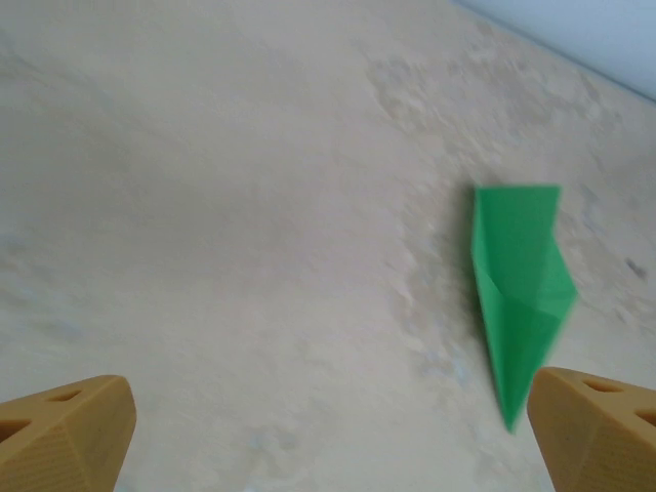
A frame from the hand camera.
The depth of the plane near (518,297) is 31.6 cm.
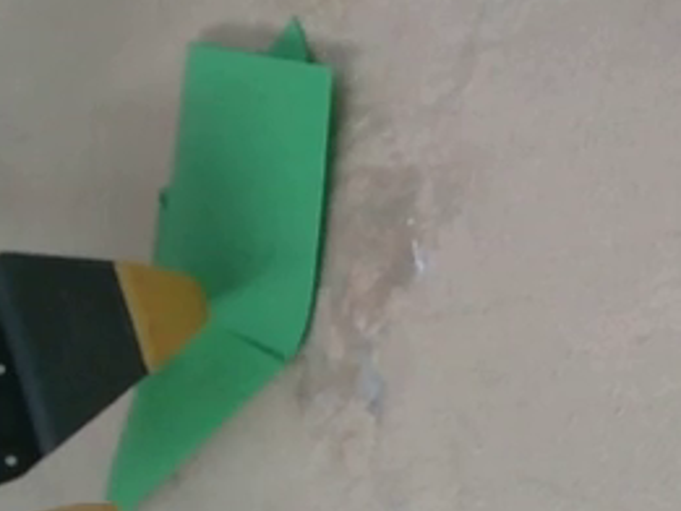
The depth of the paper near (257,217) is 35.9 cm.
